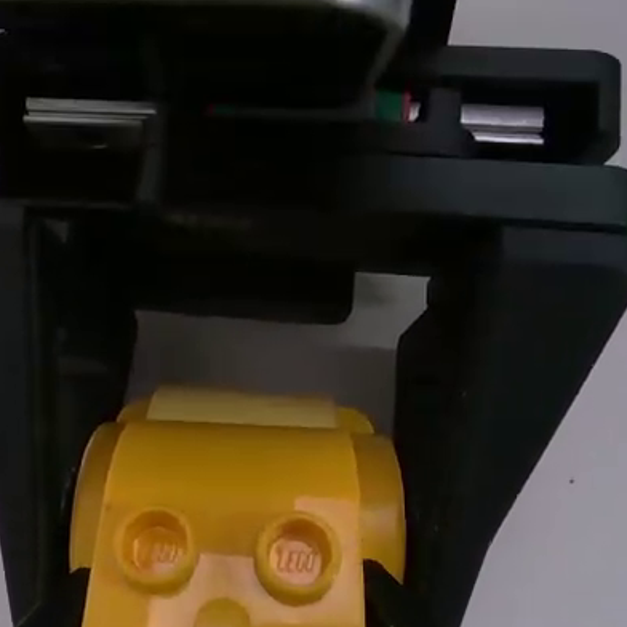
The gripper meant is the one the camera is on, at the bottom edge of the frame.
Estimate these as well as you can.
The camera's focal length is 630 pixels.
Tell the distance of the fingers tips to the studded yellow assembly @ <226, 624>. Answer in m. Digits only. 0.017
